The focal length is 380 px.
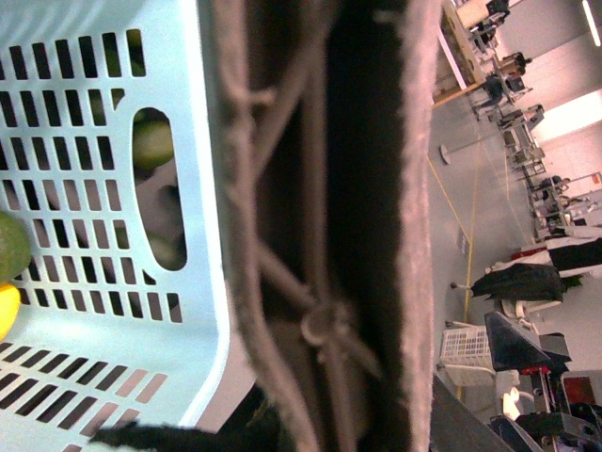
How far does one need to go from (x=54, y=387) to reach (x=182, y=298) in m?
0.100

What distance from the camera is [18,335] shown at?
27.7cm

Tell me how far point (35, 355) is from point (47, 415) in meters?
0.056

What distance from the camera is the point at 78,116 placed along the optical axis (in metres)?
0.238

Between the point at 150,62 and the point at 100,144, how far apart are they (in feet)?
0.215

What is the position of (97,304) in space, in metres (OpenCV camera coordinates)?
(-0.152, 0.055, 0.280)

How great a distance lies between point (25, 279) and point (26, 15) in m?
0.181

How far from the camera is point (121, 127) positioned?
23.3 cm

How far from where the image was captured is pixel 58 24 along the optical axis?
226 mm

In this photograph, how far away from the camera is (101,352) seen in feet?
0.859

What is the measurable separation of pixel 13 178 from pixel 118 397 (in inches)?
6.53

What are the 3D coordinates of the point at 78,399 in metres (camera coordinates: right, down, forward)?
(-0.139, 0.105, 0.232)

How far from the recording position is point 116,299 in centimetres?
27.5

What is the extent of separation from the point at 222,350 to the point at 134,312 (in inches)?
3.01

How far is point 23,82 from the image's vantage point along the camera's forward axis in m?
0.240

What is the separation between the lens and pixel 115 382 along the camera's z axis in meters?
0.240

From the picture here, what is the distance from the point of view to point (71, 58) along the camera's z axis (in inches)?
9.02

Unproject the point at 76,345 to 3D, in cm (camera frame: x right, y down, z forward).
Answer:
(-16.2, 8.2, 26.9)
